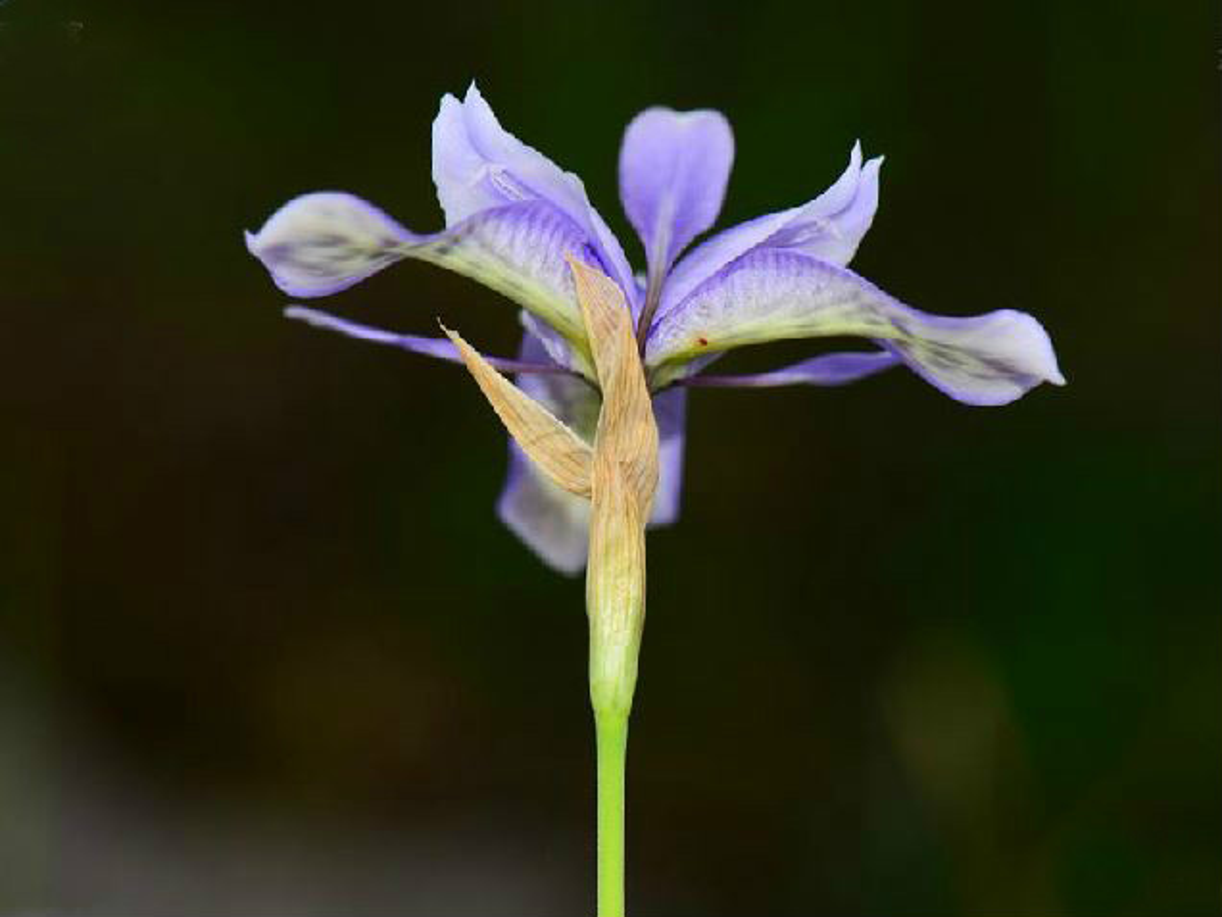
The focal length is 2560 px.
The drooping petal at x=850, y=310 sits 21 cm from the camera.
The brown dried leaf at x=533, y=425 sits 22 cm from the camera.
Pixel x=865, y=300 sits 21 cm from the camera.
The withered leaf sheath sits 22 cm from the camera.
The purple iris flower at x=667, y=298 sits 23 cm from the camera.
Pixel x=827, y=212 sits 22 cm from the camera.
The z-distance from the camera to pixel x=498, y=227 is 21 cm.
